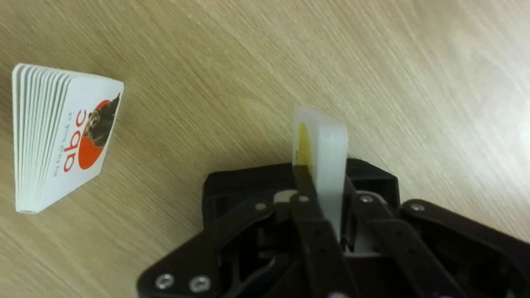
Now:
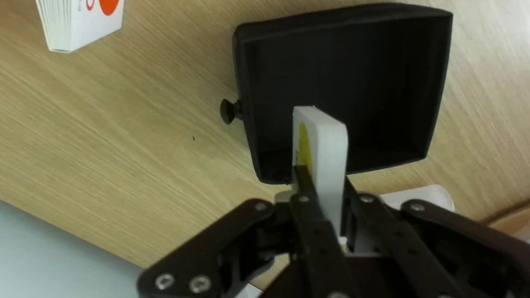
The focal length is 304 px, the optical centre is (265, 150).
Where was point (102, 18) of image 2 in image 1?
[79, 173]
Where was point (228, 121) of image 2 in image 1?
hidden
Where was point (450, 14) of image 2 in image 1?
[394, 177]
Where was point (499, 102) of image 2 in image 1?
hidden
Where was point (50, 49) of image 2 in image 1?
[18, 210]
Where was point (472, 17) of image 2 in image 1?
[419, 171]
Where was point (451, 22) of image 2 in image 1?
[396, 183]
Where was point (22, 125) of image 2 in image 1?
out of view
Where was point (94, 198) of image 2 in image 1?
out of view
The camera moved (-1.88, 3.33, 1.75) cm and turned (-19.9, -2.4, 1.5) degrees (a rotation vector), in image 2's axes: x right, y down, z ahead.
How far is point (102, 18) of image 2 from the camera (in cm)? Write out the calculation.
Match in image 1: (79, 173)
Lens distortion: small
Corrected for the turn = (79, 173) rotated by (19.9, 2.4, -1.5) degrees = (90, 71)
Disparity in y = 71 − 18 = 53 px
Pixels from centre = 71 − 150 = -79 px
Depth = (focal length × move down − pixels from centre × move ahead) / disparity = (304 × 3.33 − (-79) × 1.75) / 53 = (1012.32 − (-138.25)) / 53 = 1150.57 / 53 = 21.7 cm
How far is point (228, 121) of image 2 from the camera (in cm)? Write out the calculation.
Match in image 1: hidden, so can't triangulate
Estimated depth ≈ 30.4 cm
